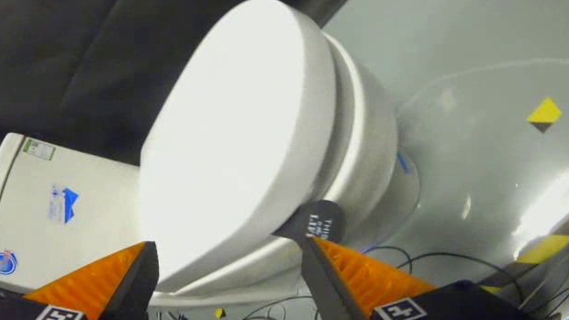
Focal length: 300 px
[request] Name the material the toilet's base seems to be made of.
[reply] It seems to be made of glazed white ceramic.
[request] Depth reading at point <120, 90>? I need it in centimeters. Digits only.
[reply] 79.0
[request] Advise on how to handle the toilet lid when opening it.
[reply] Grip the dark tab at its edge and raise the lid slowly, letting it swing on its hinge without forcing it.
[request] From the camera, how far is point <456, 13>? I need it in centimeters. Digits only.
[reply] 53.5
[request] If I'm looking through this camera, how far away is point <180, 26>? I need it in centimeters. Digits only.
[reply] 71.5
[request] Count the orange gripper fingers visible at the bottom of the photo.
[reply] There are two orange gripper fingers.
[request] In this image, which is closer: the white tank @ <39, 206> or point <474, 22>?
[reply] white tank @ <39, 206>
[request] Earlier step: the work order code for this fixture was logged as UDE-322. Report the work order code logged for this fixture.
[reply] UDE-322
